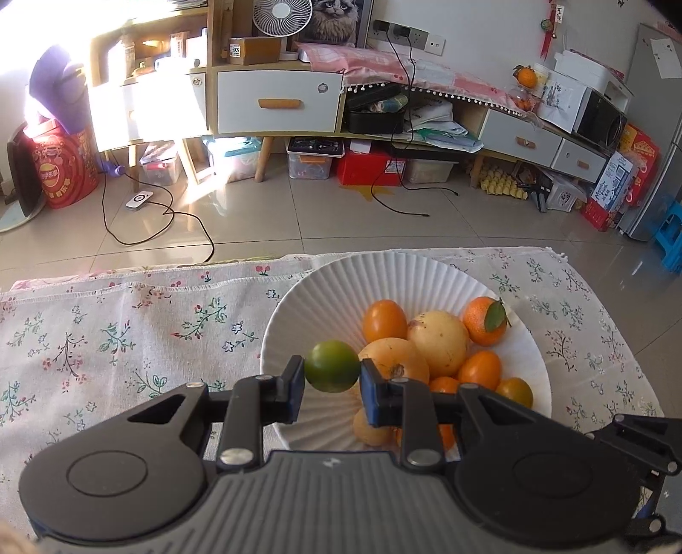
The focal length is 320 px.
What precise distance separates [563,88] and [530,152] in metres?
0.412

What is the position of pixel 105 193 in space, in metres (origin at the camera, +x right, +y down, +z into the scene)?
(-0.800, -0.349, 0.876)

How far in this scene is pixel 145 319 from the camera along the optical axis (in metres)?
0.229

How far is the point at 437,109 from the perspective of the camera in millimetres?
943

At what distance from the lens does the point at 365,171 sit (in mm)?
1032

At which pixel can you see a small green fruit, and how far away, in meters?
[333,365], 0.148 meters

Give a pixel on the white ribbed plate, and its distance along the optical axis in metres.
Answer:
[299,311], 0.218 metres

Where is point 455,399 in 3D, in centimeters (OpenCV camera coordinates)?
(4.2, 3.6, 9.7)

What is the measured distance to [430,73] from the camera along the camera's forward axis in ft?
2.691

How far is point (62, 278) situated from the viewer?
0.252m

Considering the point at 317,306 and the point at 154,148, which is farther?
the point at 154,148

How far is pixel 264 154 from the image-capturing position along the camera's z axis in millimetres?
953

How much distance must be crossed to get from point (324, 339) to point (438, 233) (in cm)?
83.4

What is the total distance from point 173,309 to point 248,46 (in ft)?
2.574

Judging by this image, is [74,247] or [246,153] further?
[246,153]

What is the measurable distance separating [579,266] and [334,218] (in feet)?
3.407

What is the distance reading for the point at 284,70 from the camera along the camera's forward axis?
2.356 feet

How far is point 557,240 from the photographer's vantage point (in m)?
1.104

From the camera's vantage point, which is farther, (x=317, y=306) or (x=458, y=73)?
(x=458, y=73)
